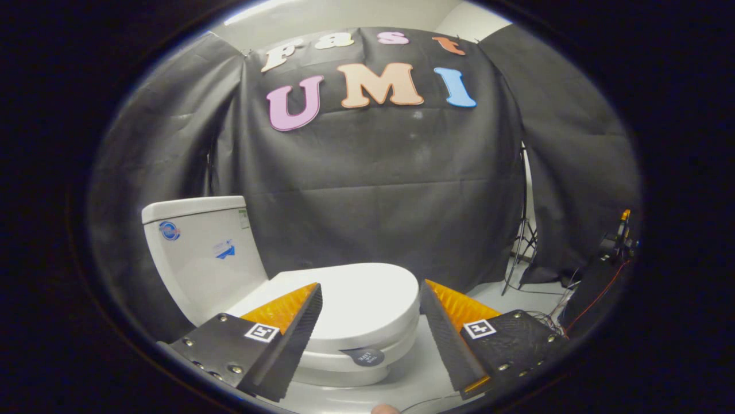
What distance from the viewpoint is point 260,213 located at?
75.4cm

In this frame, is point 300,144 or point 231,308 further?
point 300,144

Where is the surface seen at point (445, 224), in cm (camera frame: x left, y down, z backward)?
(-30.1, 4.6, -73.2)

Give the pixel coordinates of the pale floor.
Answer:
(413, 374)

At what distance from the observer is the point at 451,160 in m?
0.698

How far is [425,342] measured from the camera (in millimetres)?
556

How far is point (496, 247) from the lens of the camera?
80.4 centimetres

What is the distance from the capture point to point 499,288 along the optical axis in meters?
0.851

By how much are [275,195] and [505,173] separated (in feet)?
3.466

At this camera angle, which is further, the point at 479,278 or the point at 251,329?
the point at 479,278

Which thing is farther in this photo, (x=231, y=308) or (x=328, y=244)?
(x=328, y=244)

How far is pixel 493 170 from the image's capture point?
2.280 feet

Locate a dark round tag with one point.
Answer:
[364, 356]

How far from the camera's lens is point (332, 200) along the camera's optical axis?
74.1 centimetres

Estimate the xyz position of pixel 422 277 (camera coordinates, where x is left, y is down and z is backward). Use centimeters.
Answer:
(-22.1, 31.9, -77.3)

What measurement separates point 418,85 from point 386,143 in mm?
393

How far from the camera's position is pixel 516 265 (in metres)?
1.083

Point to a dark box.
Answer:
(597, 287)

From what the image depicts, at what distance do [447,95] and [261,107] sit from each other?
35.74 inches

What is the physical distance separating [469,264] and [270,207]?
964 mm
